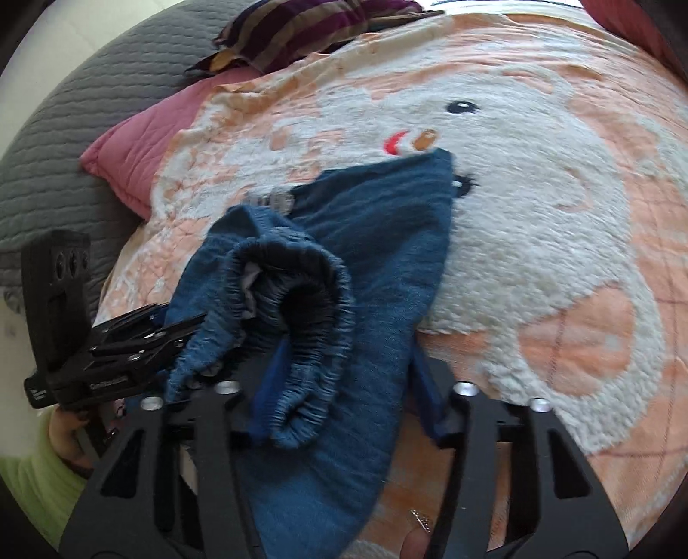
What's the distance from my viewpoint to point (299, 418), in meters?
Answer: 0.095 meters
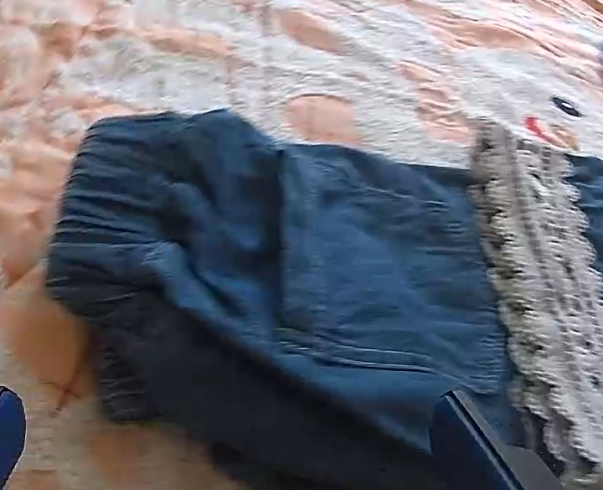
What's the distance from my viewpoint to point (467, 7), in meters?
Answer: 0.508 meters
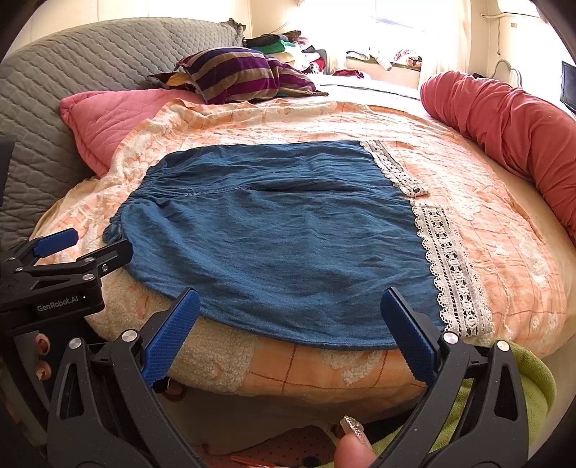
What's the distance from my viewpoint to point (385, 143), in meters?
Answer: 0.473 meters
